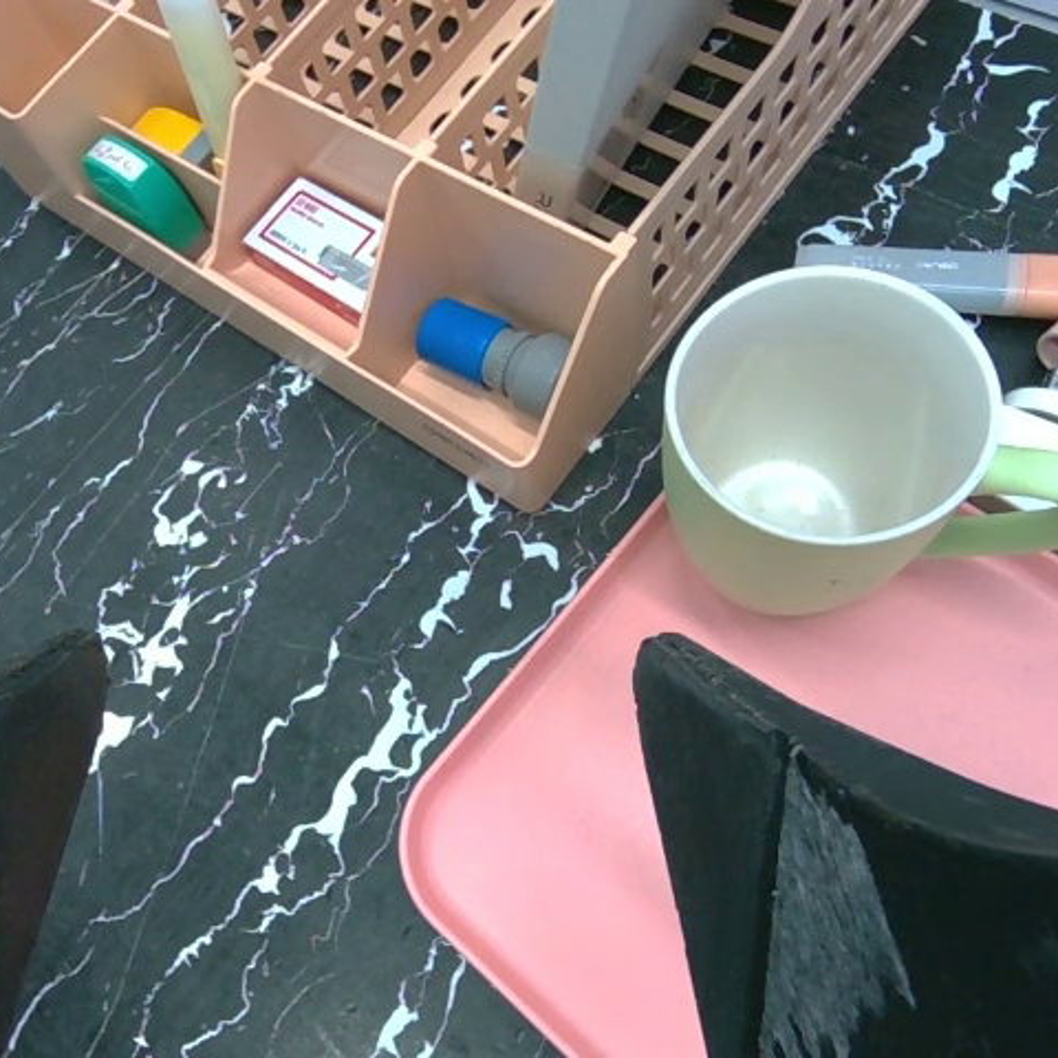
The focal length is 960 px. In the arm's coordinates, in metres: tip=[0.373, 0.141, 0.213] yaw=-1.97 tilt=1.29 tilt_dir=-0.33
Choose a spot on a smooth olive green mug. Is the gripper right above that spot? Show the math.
Smooth olive green mug: at (829, 386)
Going straight down, the gripper lands at: (516, 815)
Error right in the picture ≈ 0.111 m
Error up in the picture ≈ 0.116 m
Picture right, in the arm's axes = (cos(yaw), sin(yaw)) = (cos(-1.97), sin(-1.97)) = (-0.389, -0.921)
Picture up, in the arm's axes = (-sin(yaw), cos(yaw)) = (0.921, -0.389)
Move = error right * picture right + error up * picture up = 0.111 * (-0.389, -0.921) + 0.116 * (0.921, -0.389) = (0.064, -0.147) m
New position = tip + move = (0.373, 0.141) + (0.064, -0.147) = (0.437, -0.006) m
Length of the move = sqrt(0.064^2 + (-0.147)^2) = 0.160 m
Lined up (within 0.02 m)? 0.160 >= 0.02, so no
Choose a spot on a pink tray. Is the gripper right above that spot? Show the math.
Pink tray: at (999, 662)
Going straight down, the gripper lands at: (516, 815)
Error right in the picture ≈ 0.160 m
Error up in the picture ≈ 0.041 m
Picture right, in the arm's axes = (cos(yaw), sin(yaw)) = (cos(-1.97), sin(-1.97)) = (-0.389, -0.921)
Picture up, in the arm's axes = (-sin(yaw), cos(yaw)) = (0.921, -0.389)
Move = error right * picture right + error up * picture up = 0.160 * (-0.389, -0.921) + 0.041 * (0.921, -0.389) = (-0.024, -0.163) m
New position = tip + move = (0.373, 0.141) + (-0.024, -0.163) = (0.349, -0.022) m
Length of the move = sqrt((-0.024)^2 + (-0.163)^2) = 0.165 m
Lined up (within 0.02 m)? 0.165 >= 0.02, so no
